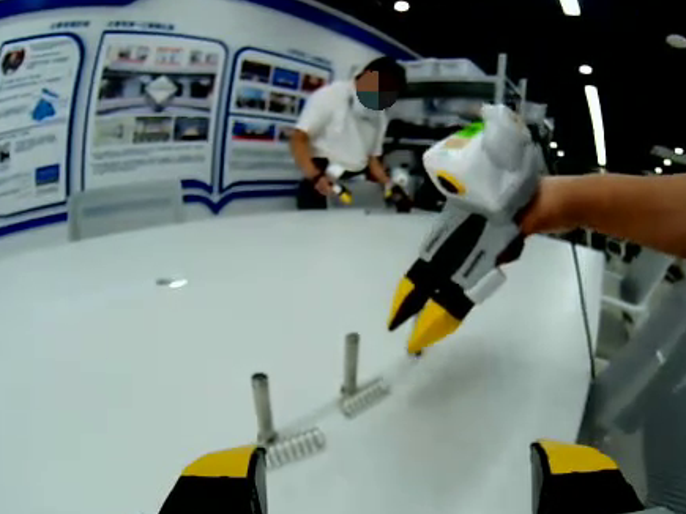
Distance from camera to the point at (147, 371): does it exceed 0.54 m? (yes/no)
no

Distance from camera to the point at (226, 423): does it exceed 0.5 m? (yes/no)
no

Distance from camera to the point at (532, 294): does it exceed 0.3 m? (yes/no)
yes

